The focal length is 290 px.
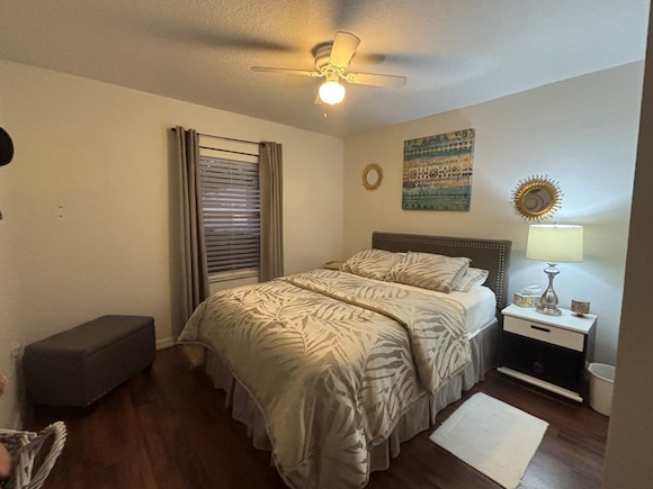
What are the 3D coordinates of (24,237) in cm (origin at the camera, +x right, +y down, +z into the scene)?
(-230, -5, 232)

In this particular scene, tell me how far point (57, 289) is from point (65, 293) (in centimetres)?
6

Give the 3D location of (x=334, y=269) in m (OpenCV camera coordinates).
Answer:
(0.12, 0.30, 3.53)

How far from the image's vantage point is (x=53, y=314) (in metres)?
2.48

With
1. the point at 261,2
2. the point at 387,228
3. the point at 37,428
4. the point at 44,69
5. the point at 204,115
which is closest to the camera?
the point at 261,2

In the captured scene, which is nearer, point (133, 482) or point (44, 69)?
point (133, 482)

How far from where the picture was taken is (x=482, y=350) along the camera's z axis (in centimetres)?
239

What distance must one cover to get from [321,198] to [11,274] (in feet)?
9.92

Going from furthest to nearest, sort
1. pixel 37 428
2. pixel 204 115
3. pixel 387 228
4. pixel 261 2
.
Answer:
pixel 387 228
pixel 204 115
pixel 37 428
pixel 261 2

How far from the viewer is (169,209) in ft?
9.72

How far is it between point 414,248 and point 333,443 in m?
2.43

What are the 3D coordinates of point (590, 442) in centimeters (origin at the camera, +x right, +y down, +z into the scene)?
(160, 120, 169)

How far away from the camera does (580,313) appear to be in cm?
217

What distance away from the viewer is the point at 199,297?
304 cm

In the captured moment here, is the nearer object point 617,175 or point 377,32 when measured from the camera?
point 377,32

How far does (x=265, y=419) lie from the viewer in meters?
1.45

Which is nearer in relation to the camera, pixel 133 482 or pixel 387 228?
pixel 133 482

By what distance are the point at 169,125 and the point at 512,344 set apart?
3.71 m

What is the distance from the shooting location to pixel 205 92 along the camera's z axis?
106 inches

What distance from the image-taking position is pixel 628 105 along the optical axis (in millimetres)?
1977

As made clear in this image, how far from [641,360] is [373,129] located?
11.8 ft

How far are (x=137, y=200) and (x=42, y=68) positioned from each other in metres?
1.14

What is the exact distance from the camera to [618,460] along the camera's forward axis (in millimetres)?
731
